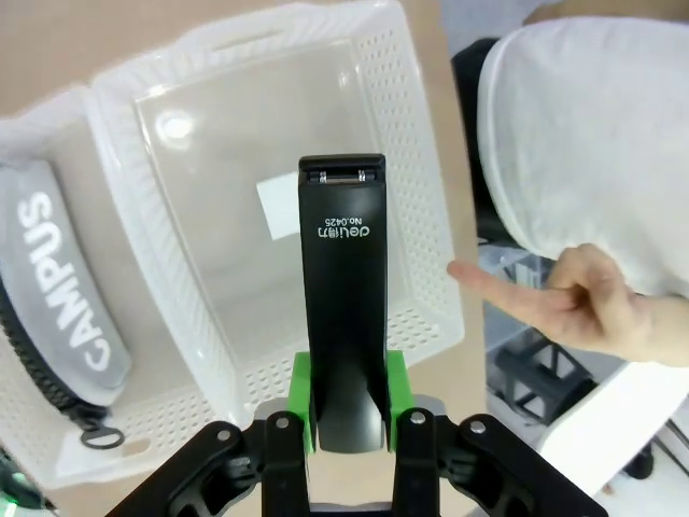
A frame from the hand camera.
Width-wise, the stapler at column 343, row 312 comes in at three centimetres.
